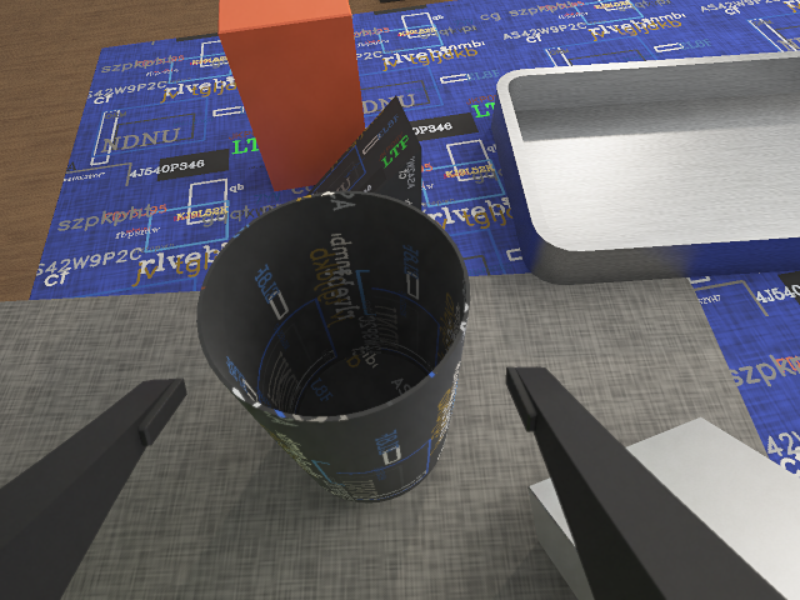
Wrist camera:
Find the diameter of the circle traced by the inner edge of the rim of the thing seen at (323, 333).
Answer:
0.07 m
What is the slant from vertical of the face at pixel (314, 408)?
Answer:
90 degrees
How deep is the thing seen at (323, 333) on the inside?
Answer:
0.11 m
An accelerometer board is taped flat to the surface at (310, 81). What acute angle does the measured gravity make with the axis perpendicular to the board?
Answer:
90 degrees
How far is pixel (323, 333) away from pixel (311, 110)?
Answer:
0.13 m
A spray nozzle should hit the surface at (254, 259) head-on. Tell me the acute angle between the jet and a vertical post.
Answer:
90 degrees
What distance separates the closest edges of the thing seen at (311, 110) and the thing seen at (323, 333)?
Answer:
0.13 m
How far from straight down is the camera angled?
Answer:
33 degrees
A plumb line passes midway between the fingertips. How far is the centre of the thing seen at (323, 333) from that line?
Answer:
0.03 m
